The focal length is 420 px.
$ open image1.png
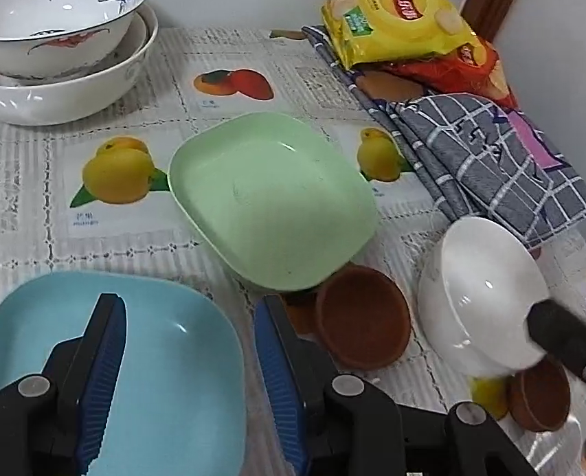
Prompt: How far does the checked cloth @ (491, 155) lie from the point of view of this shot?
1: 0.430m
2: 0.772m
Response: 1

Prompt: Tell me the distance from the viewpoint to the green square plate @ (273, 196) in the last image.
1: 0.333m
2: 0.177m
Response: 1

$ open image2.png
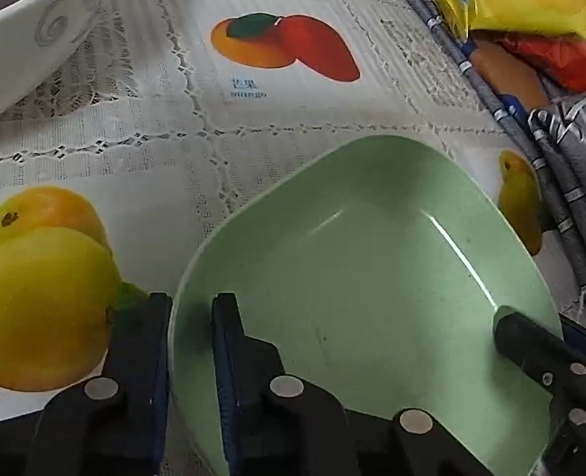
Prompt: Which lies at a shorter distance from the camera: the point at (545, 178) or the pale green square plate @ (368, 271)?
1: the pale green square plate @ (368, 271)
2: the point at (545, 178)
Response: 1

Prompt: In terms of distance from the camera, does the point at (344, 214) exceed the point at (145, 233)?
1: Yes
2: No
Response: 1

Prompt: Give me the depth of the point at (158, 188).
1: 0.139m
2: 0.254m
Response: 1

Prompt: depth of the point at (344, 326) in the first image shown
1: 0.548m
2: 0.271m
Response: 2

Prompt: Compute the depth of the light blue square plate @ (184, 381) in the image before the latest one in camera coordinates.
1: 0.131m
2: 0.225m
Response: 2

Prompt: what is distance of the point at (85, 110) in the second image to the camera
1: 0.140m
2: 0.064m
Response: 1

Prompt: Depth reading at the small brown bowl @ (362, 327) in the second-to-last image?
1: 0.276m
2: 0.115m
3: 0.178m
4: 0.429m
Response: 1

